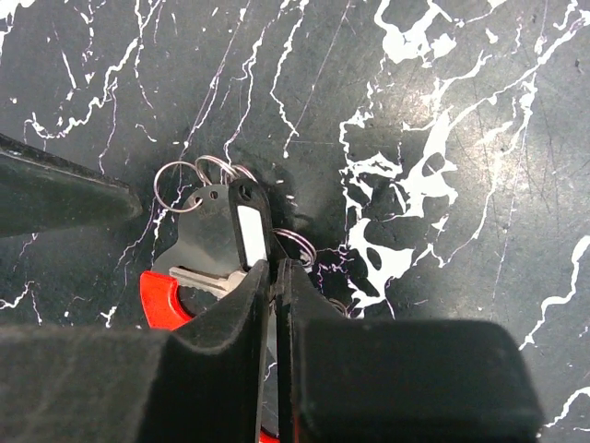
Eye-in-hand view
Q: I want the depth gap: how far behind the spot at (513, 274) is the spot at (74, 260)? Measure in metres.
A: 0.063 m
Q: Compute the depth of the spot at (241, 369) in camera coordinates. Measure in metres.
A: 0.064 m
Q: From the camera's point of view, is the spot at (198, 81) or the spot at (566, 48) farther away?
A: the spot at (198, 81)
